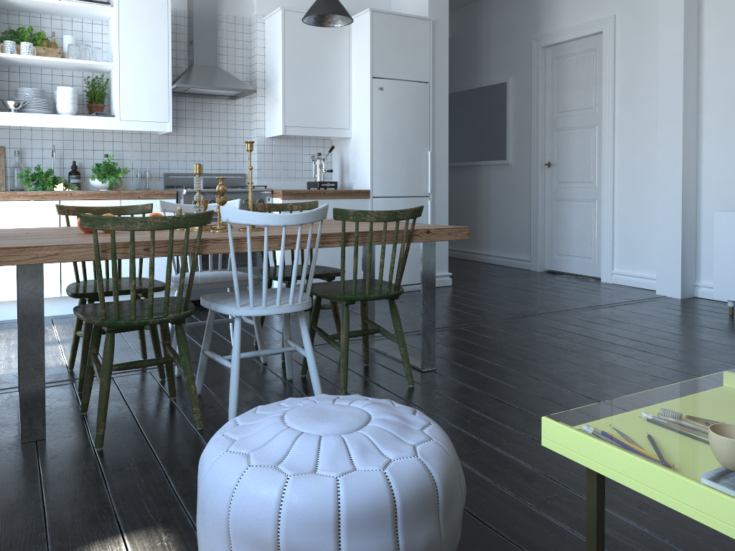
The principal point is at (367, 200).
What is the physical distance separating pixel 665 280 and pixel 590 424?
2.97 m

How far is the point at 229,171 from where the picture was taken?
551cm

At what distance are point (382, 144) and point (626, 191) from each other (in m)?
2.30

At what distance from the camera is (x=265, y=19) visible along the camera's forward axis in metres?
5.46

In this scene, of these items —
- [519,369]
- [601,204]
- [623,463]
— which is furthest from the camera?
[601,204]

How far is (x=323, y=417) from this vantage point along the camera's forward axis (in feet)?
4.80

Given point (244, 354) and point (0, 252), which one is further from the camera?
point (244, 354)

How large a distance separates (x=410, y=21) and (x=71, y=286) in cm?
356

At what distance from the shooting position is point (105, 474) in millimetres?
2012

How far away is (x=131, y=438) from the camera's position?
230 centimetres

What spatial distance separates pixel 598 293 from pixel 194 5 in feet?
13.5

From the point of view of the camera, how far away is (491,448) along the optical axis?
87.0 inches

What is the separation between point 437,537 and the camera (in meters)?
1.28

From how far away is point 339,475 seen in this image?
4.07 ft

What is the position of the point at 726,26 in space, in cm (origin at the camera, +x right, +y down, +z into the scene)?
(279, -135, 491)

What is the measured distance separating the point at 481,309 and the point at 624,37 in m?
2.92

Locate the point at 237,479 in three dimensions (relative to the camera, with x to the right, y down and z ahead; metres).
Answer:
(-0.26, 0.56, 1.26)

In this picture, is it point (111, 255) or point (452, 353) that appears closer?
point (111, 255)

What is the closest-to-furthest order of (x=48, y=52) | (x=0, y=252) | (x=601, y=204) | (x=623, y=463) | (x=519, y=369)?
(x=623, y=463), (x=0, y=252), (x=519, y=369), (x=48, y=52), (x=601, y=204)

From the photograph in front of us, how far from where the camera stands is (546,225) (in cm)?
665

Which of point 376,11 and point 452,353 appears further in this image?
point 376,11

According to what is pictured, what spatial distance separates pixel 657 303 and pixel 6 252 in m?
4.48

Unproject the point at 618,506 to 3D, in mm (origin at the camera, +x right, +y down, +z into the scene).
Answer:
(720, 878, 1813)
